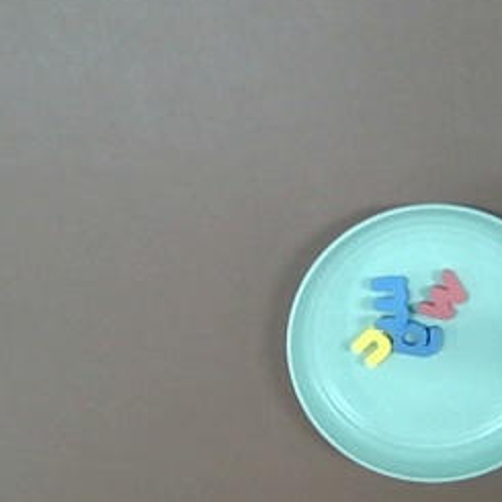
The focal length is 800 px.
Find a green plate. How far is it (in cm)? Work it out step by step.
Location: (455, 414)
Edges: (433, 205), (433, 482)
Apparent size = 482 - 205 = 277 px
Real size ≈ 19.7 cm
Distance from the camera = focal length × real size / apparent size = 800 × 19.7 / 277 = 56.9 cm
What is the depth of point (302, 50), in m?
0.523
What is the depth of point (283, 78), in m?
0.529
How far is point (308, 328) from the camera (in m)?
0.560
